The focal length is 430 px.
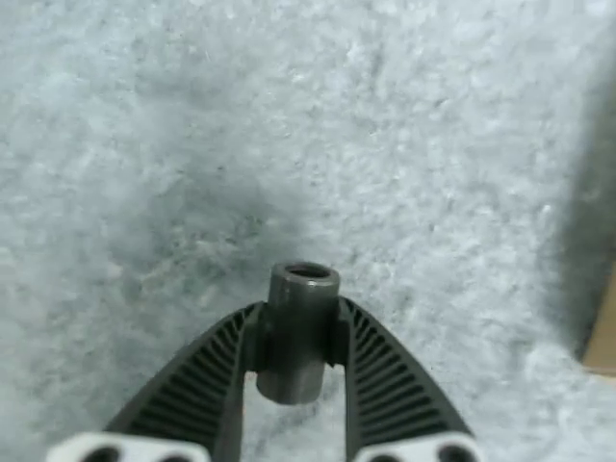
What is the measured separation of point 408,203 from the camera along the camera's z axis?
0.197m

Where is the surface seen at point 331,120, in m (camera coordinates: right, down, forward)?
(0.006, -0.053, 0.210)

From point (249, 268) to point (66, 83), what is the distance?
0.143m

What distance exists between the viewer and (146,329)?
0.196 metres

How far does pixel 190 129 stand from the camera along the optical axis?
217 millimetres

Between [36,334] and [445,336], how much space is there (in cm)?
18.4

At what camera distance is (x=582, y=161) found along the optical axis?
0.193m

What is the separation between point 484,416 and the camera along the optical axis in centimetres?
17.4

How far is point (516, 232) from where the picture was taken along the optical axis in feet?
0.621

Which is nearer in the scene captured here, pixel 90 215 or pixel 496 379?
pixel 496 379

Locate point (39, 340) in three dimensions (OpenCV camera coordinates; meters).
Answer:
(-0.128, 0.050, 0.199)

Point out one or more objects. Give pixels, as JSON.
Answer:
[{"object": "dark grey sleeve", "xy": [299, 336]}, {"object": "cardboard box", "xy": [604, 336]}]

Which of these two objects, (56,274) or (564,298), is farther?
(56,274)

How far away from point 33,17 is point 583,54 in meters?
0.291

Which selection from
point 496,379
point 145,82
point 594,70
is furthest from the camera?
point 145,82

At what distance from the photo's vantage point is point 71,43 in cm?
23.6

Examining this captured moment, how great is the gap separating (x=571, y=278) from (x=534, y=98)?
0.084 m

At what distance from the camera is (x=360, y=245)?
195 mm
